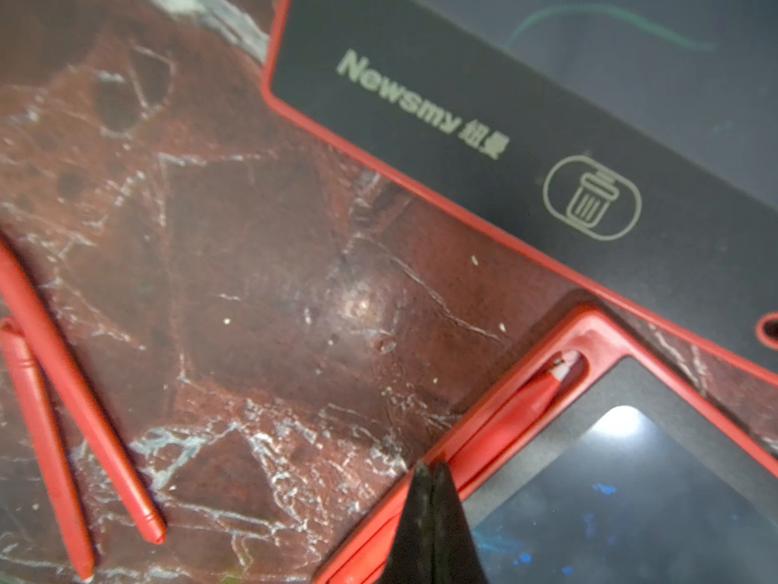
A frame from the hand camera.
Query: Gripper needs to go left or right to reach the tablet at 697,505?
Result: right
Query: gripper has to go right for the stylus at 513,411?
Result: Yes
